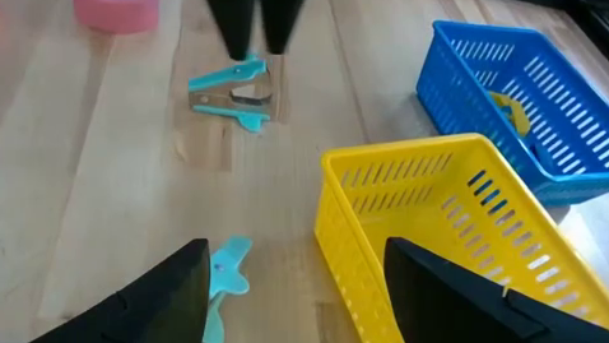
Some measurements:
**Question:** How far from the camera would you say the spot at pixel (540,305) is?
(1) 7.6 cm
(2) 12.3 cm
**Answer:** 1

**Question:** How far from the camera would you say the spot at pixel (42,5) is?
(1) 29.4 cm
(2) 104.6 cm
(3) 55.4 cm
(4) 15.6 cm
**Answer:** 1

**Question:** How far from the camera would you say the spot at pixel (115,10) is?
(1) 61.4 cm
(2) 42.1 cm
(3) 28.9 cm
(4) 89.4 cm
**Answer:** 3

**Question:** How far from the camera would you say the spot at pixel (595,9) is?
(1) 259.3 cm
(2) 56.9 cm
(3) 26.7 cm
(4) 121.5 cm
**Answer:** 2

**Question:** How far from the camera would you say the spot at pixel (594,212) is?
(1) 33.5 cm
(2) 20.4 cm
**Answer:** 1

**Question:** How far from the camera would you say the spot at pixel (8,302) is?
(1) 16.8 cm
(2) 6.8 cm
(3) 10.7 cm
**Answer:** 1

